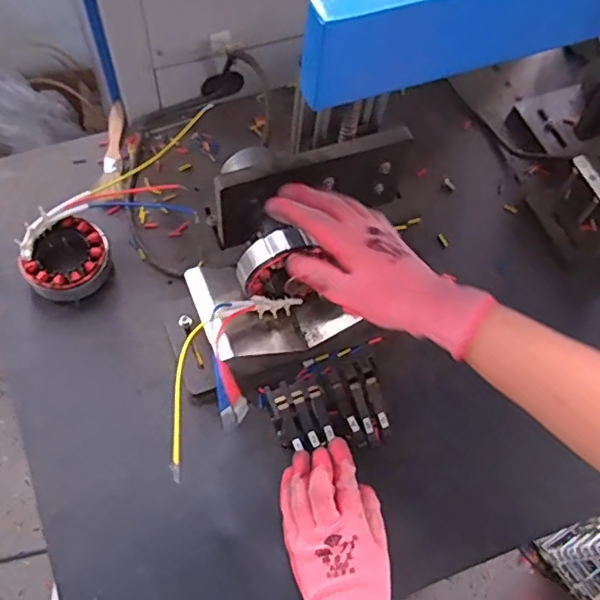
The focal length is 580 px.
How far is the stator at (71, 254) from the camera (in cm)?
59.9
